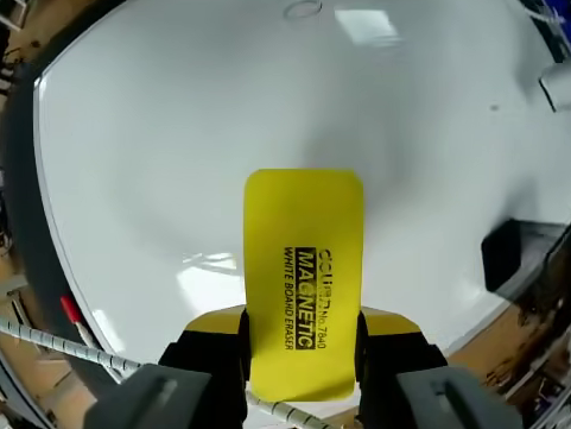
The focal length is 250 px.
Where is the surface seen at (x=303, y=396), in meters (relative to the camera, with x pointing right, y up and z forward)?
(0.006, -0.079, 0.088)

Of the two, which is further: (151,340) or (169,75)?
(151,340)

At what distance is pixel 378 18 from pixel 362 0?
0.031 m

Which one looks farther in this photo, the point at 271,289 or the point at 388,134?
the point at 388,134

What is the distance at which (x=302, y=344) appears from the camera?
89 millimetres

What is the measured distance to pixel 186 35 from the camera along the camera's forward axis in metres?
0.198

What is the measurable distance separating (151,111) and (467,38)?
0.384m

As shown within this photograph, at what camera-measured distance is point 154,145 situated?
0.682ft

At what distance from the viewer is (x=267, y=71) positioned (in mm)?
203

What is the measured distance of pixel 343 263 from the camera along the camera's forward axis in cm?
9.0

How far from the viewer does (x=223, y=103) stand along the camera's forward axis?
20.5 centimetres

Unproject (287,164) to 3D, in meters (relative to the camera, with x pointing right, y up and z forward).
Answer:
(0.002, 0.042, 0.210)

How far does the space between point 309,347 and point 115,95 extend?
28.7 centimetres

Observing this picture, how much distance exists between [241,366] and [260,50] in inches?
9.57

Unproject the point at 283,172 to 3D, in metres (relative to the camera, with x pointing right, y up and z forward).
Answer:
(-0.001, 0.015, 0.092)

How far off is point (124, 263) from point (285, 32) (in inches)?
11.11

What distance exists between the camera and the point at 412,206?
214mm

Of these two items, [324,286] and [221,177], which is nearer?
[324,286]

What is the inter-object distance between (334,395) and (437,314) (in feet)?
0.667

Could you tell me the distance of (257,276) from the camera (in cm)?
9.1

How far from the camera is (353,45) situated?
0.656 ft
